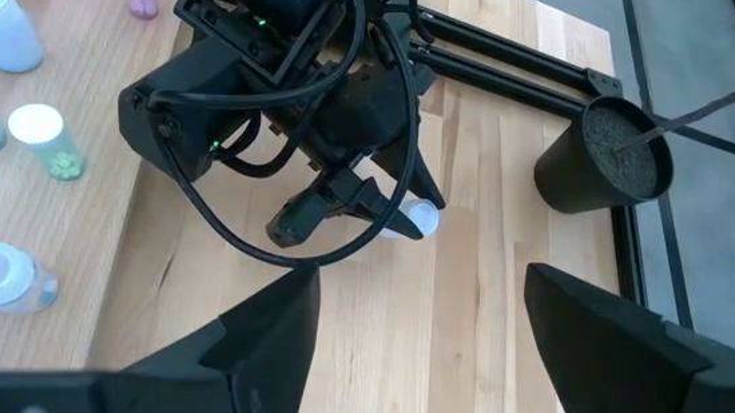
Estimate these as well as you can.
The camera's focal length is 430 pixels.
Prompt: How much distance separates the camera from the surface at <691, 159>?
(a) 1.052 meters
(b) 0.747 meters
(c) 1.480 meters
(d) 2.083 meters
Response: (d) 2.083 meters

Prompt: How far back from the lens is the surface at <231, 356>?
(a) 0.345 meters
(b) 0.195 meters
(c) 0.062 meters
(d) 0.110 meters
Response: (c) 0.062 meters

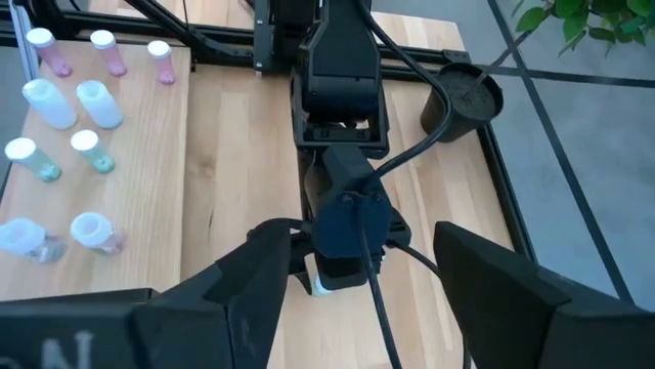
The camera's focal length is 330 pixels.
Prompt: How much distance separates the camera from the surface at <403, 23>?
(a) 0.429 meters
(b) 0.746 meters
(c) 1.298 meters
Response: (b) 0.746 meters

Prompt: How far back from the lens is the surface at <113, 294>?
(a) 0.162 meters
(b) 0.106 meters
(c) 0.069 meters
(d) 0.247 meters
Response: (d) 0.247 meters

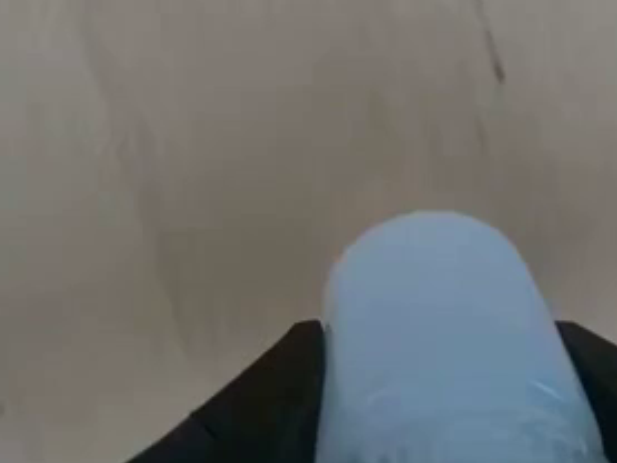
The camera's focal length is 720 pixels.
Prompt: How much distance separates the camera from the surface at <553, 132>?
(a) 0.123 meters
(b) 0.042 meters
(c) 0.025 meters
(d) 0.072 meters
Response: (a) 0.123 meters

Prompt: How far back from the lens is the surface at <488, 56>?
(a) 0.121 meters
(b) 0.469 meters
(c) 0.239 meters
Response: (a) 0.121 meters

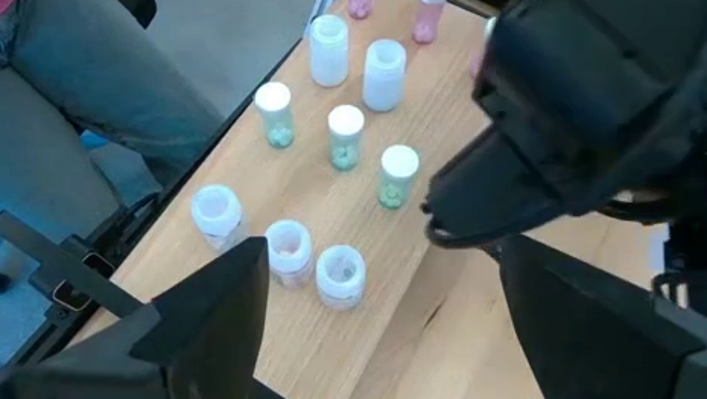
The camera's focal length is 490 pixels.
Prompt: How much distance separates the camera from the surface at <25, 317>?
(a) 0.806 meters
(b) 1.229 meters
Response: (b) 1.229 meters

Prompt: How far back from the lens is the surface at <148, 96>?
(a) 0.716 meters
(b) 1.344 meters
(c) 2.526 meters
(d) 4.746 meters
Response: (a) 0.716 meters

